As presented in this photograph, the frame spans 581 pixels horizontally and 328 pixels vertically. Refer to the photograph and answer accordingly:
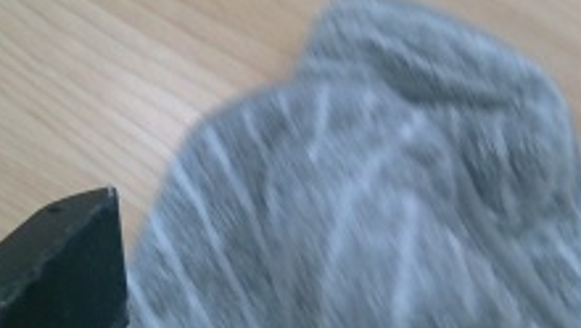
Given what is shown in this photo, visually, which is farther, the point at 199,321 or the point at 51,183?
the point at 51,183

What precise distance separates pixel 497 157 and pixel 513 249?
0.098 ft

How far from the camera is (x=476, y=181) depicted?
181 millimetres

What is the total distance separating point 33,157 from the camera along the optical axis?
0.712 feet

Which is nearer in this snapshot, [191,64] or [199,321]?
[199,321]

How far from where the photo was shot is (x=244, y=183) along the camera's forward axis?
0.562ft

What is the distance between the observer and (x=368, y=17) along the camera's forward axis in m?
0.187

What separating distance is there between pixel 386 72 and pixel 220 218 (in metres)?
0.069

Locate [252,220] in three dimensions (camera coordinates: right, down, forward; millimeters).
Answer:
(-11, 17, 172)

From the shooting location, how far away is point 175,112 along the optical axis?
0.222 metres

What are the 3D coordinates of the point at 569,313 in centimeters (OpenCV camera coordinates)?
(8.5, 4.6, 17.0)

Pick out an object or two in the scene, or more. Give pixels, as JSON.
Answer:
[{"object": "grey sock", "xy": [386, 263]}]

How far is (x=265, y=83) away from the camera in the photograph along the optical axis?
0.743 feet

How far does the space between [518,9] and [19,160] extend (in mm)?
206

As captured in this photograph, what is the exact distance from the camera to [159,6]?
0.248m

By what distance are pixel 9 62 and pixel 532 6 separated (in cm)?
21.7

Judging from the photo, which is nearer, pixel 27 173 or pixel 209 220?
pixel 209 220

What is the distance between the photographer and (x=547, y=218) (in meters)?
0.182
